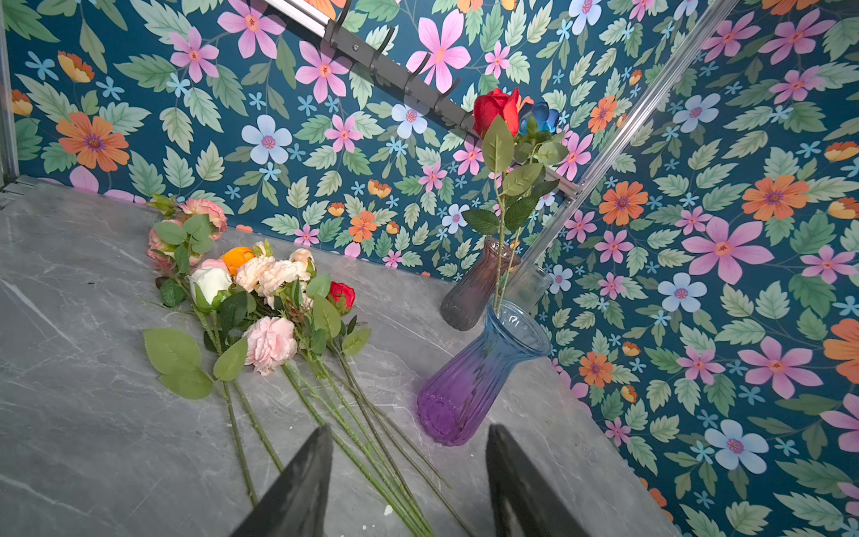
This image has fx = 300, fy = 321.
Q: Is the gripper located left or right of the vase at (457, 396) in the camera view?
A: Left
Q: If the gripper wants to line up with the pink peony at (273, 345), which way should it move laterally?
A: Left
